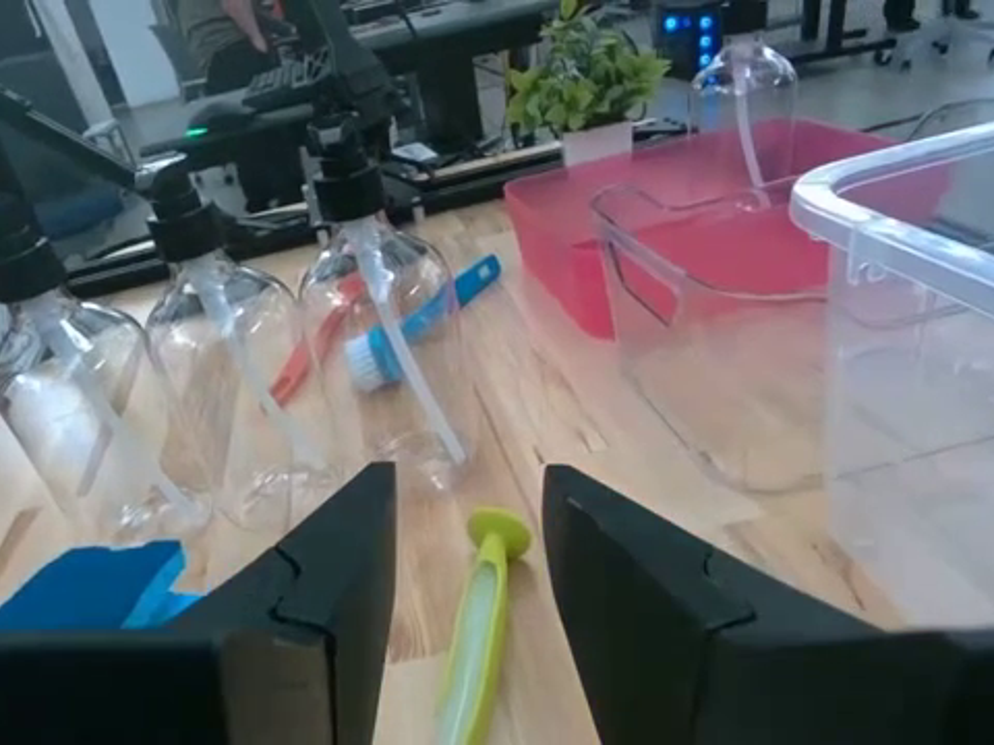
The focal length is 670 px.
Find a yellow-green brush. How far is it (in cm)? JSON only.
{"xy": [469, 617], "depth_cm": 27.0}
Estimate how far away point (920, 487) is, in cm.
23.3
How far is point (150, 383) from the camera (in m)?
0.33
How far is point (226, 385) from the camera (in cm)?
33.2
